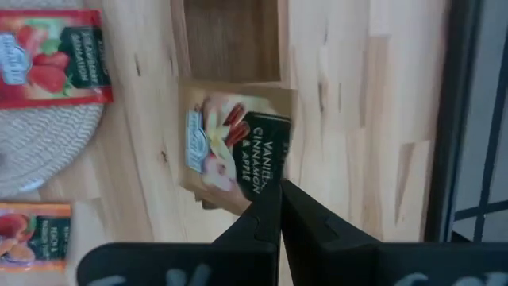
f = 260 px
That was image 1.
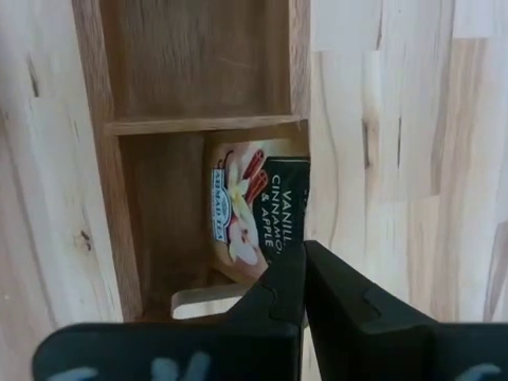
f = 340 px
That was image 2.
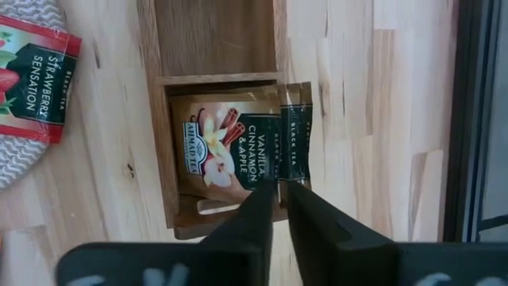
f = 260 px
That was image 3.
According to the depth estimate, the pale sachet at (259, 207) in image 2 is 0.132m from the camera.
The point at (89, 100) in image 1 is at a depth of 0.192m.
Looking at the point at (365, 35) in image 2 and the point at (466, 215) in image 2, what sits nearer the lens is the point at (365, 35) in image 2.
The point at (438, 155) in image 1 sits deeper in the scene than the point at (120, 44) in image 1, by 0.104m.
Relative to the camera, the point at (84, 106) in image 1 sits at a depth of 0.194m.
